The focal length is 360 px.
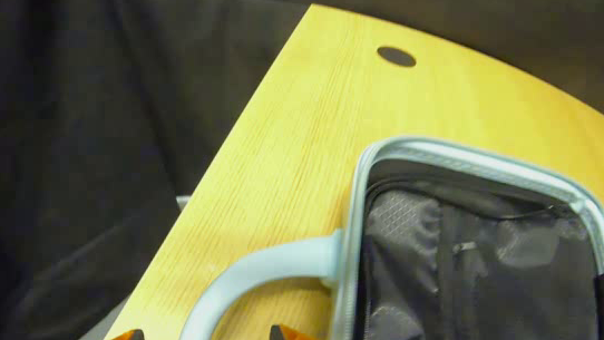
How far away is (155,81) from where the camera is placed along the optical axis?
0.611 metres

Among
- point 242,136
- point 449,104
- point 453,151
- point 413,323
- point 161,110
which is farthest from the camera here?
point 161,110

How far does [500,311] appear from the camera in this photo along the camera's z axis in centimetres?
18.0

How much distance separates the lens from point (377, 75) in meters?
0.401

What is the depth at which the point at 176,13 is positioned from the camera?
53.9 centimetres

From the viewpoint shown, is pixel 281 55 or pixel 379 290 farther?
pixel 281 55

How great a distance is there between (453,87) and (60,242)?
0.704 meters

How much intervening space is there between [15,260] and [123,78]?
427 mm

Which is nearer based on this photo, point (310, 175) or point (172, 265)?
point (172, 265)

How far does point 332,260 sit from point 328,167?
120 mm

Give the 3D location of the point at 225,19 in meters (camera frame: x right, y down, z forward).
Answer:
(-0.118, -0.299, 0.562)

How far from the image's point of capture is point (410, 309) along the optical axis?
17.4 cm

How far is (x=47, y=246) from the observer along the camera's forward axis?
0.514m

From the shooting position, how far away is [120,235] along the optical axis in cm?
64.8

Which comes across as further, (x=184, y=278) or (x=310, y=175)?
(x=310, y=175)

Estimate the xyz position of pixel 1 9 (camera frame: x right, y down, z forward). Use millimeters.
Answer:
(-389, -269, 313)

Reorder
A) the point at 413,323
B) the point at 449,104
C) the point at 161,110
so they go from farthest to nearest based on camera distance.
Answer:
the point at 161,110 > the point at 449,104 > the point at 413,323

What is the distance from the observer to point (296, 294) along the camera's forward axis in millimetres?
182

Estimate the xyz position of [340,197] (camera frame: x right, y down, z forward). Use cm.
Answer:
(2.8, 2.2, 25.3)

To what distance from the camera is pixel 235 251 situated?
7.93 inches

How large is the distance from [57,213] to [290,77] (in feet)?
1.594

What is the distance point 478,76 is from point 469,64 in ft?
0.124

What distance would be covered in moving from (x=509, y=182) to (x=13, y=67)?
1.961 ft
